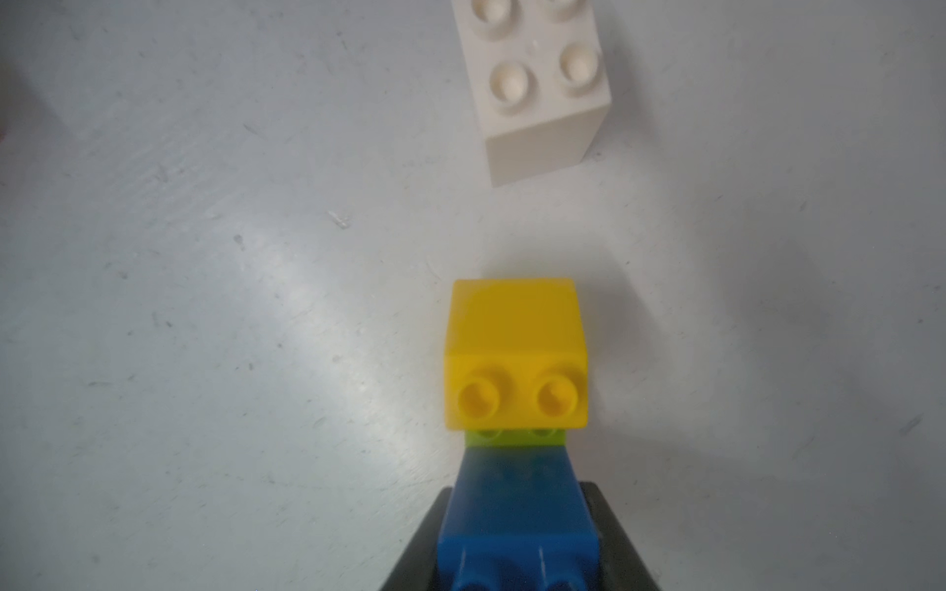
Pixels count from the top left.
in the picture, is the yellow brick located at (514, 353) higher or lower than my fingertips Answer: higher
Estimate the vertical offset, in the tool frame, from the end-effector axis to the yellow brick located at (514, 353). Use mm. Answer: up 41
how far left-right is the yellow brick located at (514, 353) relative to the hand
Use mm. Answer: right 3
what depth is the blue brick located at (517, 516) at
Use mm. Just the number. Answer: 70
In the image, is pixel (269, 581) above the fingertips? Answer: no
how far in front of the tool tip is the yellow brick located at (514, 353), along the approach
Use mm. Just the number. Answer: 5
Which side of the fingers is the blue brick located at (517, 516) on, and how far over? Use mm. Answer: right 3
